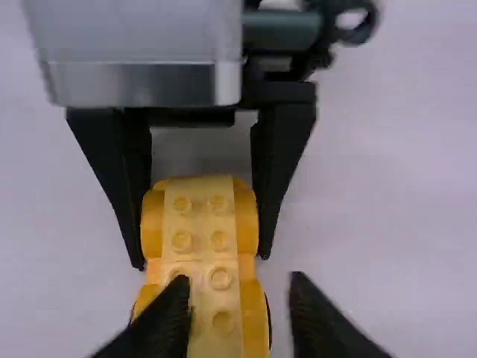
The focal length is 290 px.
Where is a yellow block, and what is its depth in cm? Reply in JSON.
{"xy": [199, 221], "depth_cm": 12.7}
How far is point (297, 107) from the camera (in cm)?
11.8
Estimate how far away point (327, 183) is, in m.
0.188
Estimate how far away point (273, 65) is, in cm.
11.9
